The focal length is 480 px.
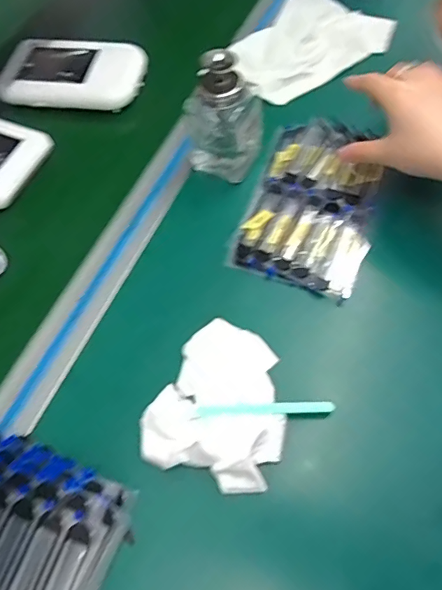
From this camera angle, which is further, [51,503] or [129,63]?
[129,63]

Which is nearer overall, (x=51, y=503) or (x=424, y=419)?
(x=51, y=503)

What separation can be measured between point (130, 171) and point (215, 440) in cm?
36.7

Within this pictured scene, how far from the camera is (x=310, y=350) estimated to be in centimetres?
57.2

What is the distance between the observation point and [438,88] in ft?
1.162

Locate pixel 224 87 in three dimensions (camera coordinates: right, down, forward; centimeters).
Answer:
(0.3, -16.9, 38.1)

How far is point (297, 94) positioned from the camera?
0.494 meters

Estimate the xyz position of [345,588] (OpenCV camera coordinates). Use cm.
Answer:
(13.1, 31.0, 53.4)

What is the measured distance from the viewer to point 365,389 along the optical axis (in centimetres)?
55.4

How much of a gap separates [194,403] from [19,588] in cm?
14.8

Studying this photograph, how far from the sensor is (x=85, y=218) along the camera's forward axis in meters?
0.581

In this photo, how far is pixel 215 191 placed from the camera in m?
0.452

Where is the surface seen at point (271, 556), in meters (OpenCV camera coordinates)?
(0.056, 0.291, 0.559)

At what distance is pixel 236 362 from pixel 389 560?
1.074 ft

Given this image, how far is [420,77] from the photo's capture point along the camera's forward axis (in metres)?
0.362

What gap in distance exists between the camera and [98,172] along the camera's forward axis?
1.863 ft

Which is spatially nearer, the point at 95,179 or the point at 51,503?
the point at 51,503

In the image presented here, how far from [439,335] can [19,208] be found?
1.568 ft

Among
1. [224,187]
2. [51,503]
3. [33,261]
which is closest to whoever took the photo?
[51,503]

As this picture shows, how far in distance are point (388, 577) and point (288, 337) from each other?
26.7 cm

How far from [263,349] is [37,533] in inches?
7.51

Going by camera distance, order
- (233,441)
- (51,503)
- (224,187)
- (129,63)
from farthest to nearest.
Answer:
(129,63) → (224,187) → (233,441) → (51,503)

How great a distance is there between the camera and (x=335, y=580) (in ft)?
1.766
